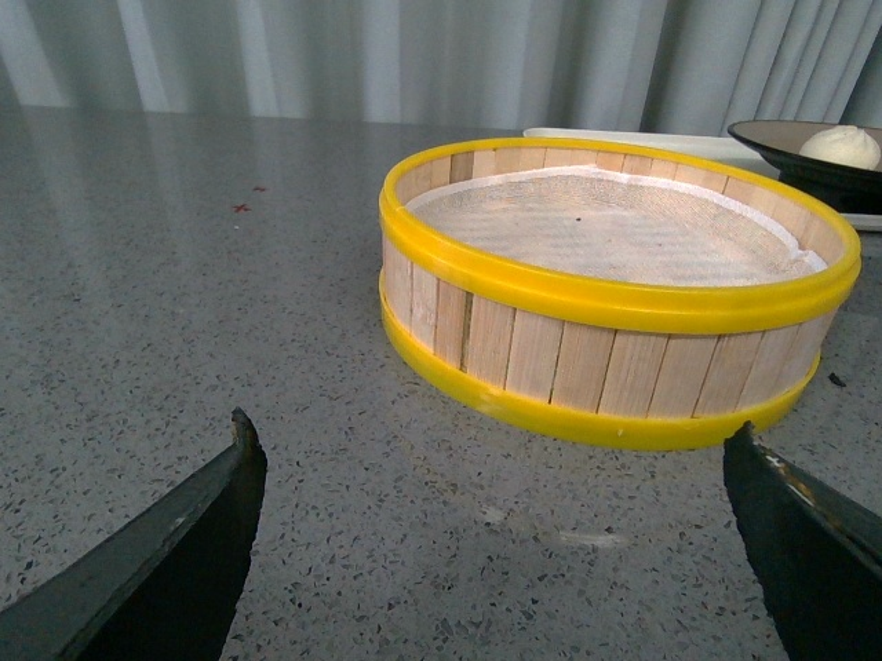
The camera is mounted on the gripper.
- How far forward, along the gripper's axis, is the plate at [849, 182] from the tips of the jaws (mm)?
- Approximately 319 millimeters
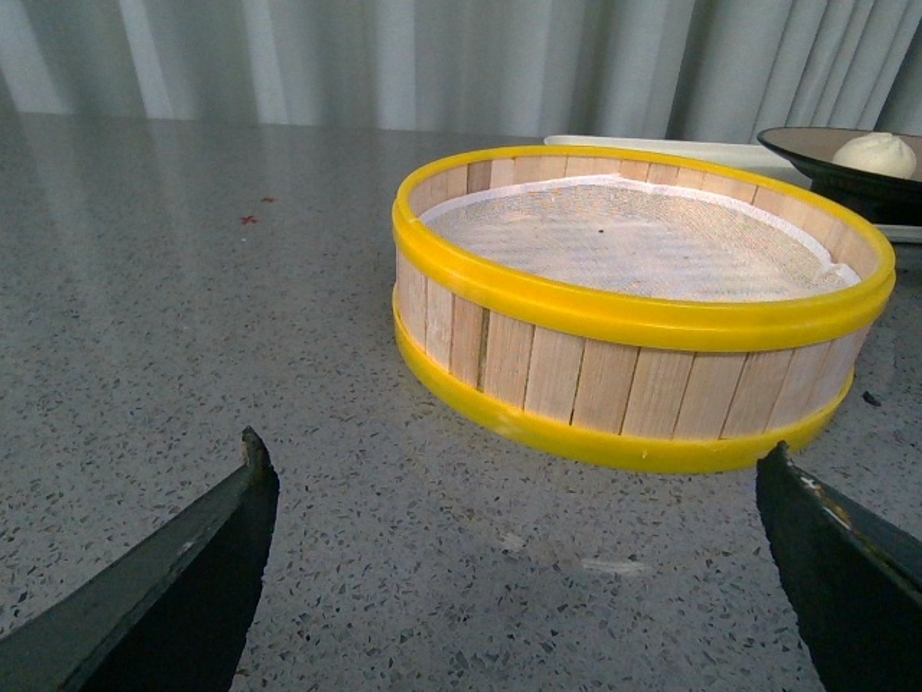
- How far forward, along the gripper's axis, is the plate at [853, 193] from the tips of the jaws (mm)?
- Approximately 321 millimeters
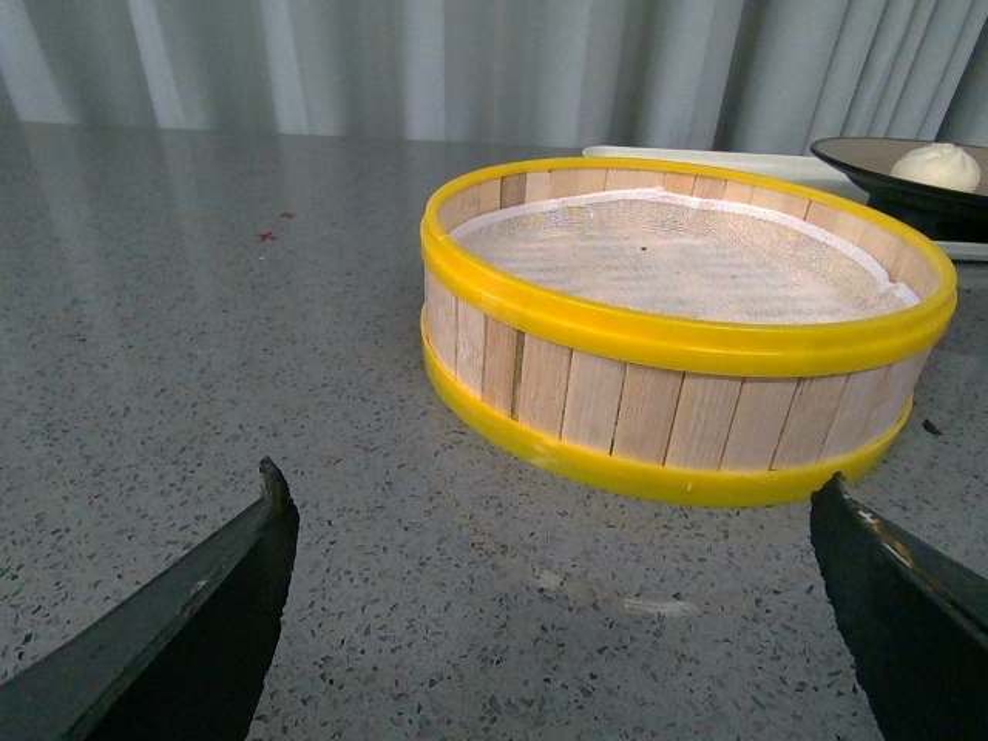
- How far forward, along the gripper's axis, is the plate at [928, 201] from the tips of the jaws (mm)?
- Approximately 322 millimeters
